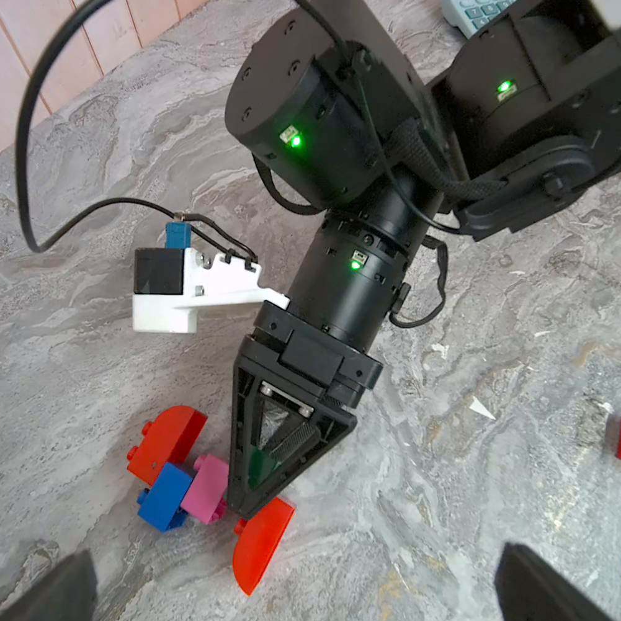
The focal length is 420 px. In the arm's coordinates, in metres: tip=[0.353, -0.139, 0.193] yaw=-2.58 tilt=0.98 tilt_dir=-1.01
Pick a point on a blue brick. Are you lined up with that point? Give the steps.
Blue brick: pixel (165, 498)
Spot straight below the gripper: (299, 574)
Gap right in the picture ~ -0.077 m
Gap up in the picture ~ 0.037 m
Picture right, in the arm's axes = (cos(yaw), sin(yaw)) = (cos(-2.58), sin(-2.58)) = (-0.846, -0.533)
Picture up, in the arm's axes = (-sin(yaw), cos(yaw)) = (0.533, -0.846)
Move = gap right * picture right + gap up * picture up = -0.077 * (-0.846, -0.533) + 0.037 * (0.533, -0.846) = (0.085, 0.010) m
Target = tip + move = (0.353, -0.139) + (0.085, 0.010) = (0.438, -0.129) m
Distance to move = sqrt(0.085**2 + 0.010**2) = 0.086 m
Lined up (within 0.02 m)? 0.086 >= 0.02, so no
